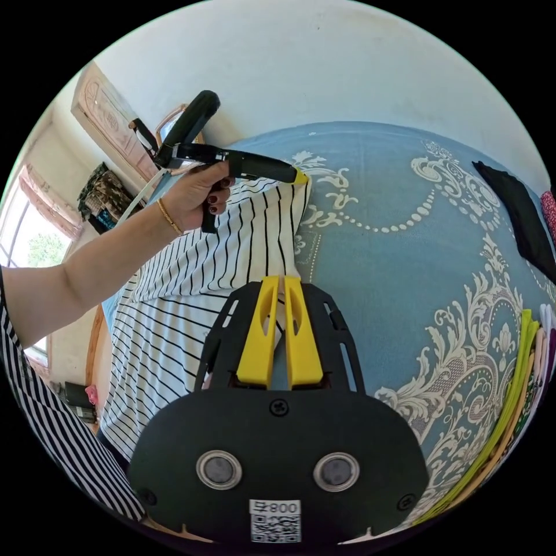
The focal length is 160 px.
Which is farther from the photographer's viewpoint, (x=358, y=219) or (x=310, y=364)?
(x=358, y=219)

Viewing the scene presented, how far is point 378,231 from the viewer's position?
0.222 m

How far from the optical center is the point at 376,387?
143 millimetres

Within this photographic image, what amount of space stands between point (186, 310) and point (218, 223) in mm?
203

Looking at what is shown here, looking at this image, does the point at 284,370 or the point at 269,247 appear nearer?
the point at 284,370

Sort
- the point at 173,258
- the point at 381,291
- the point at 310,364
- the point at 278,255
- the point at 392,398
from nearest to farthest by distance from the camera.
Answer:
the point at 310,364, the point at 392,398, the point at 381,291, the point at 278,255, the point at 173,258

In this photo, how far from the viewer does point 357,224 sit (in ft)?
0.790

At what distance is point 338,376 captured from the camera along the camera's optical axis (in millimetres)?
59

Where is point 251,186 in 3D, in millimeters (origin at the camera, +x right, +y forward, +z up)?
(-68, 378, 249)

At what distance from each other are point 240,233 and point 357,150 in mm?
394

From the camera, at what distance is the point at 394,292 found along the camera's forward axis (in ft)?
0.588

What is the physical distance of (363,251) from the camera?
0.717 feet

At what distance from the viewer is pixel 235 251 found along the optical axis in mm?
290

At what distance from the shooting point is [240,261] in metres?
0.273

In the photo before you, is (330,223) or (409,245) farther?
(330,223)

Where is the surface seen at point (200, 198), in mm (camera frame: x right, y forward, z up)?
(-108, 197, 119)

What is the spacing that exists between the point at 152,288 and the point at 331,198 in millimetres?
476

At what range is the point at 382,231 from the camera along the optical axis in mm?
219

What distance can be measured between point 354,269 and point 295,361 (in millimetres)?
186

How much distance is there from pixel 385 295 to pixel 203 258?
1.111 ft

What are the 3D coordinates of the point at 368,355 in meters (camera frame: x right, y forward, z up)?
(0.106, 0.162, -0.086)

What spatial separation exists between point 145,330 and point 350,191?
0.562m

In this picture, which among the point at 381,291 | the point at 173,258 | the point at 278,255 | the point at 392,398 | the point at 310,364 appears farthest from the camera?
the point at 173,258
